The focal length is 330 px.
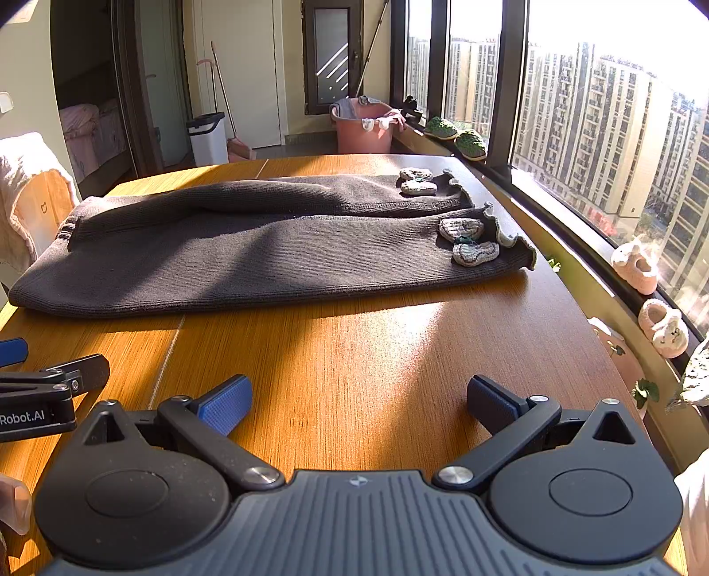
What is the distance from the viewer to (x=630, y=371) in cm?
59.2

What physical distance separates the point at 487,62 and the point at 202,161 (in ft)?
5.51

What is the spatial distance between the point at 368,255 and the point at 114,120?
2491 millimetres

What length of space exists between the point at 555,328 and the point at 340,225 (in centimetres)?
17.8

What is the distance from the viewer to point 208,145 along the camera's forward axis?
1.69 m

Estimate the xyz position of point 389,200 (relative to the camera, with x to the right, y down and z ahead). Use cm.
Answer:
(3.0, -9.5, 29.6)

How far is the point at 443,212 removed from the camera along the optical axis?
0.956ft

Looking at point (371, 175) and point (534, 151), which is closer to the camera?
point (371, 175)

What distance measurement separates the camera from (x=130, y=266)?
0.726ft

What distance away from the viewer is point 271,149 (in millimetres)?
2266

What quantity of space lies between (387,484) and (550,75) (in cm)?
139.4

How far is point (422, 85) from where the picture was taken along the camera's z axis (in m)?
1.87

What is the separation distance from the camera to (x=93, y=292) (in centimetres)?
19.6

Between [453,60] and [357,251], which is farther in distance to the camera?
[453,60]

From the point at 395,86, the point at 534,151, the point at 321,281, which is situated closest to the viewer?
the point at 321,281

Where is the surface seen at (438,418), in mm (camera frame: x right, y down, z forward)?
(38, 54, 148)

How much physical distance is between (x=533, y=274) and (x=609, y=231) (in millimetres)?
971

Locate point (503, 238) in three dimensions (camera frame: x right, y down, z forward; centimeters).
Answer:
(11.2, -5.0, 23.4)

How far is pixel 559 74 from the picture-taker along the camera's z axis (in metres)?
0.82

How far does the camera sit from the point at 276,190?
0.28 metres

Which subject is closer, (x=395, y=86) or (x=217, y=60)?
(x=217, y=60)

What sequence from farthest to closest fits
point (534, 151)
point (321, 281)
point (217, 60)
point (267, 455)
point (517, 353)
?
point (217, 60) > point (534, 151) > point (321, 281) > point (517, 353) > point (267, 455)

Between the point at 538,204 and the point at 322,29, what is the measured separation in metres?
2.06
